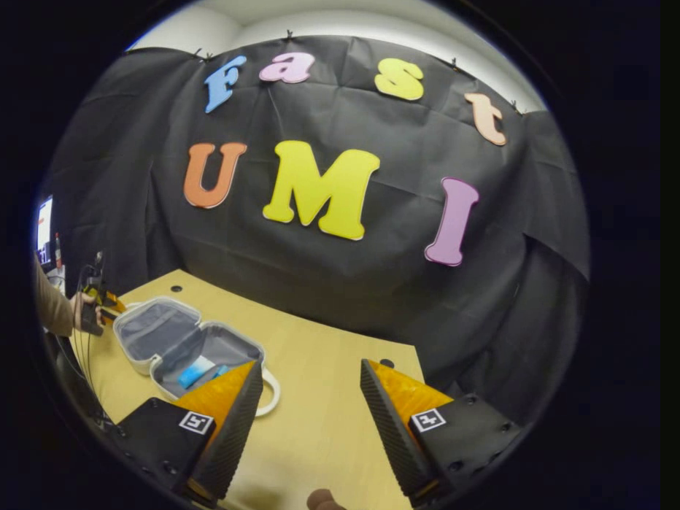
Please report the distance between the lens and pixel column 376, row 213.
70.6cm.
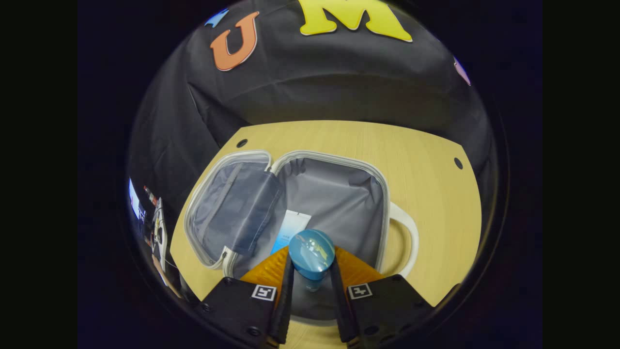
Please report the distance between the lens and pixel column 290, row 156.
27.8cm.
